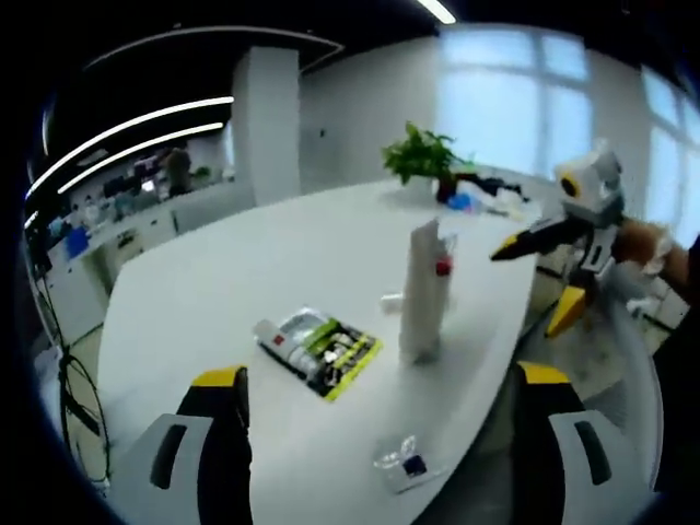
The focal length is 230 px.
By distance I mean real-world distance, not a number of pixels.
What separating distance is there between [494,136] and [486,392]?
2354mm

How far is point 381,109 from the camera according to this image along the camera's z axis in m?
2.28

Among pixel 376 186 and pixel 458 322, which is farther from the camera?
pixel 376 186

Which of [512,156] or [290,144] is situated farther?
[290,144]

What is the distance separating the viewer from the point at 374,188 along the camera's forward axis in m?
1.33

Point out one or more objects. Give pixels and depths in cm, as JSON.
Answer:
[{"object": "flat-lying packet", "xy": [323, 348], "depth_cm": 30.6}]

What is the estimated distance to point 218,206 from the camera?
0.98m

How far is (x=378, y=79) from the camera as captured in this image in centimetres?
209.6

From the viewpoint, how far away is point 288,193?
8.996 ft

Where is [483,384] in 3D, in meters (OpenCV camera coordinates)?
(0.144, 0.147, 0.249)

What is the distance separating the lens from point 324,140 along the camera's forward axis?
2.87m

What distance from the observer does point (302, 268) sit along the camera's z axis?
506 mm

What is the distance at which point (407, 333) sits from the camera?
0.25 metres

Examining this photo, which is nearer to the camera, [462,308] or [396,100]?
[462,308]

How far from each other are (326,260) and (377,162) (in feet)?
8.04

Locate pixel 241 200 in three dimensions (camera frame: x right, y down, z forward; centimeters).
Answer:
(-69.9, -36.9, 106.0)

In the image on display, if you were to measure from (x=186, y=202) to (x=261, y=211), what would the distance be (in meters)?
0.46

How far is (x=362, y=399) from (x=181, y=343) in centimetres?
32.0
